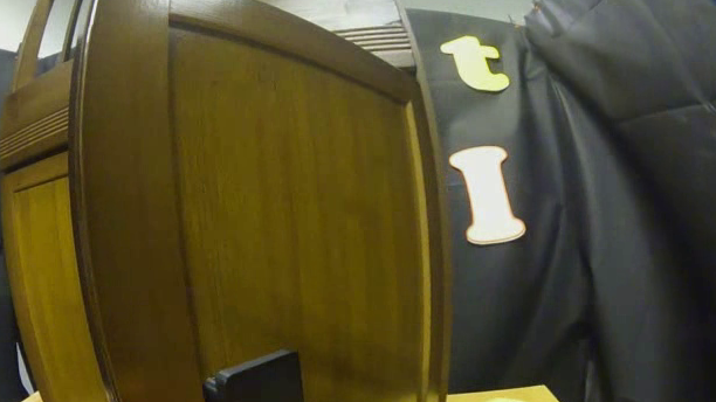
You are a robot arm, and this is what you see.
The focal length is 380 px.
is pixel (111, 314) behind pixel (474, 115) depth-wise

No

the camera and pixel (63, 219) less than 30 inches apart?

Yes

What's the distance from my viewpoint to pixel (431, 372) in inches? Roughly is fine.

~13 inches

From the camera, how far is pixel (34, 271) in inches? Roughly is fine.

~14 inches

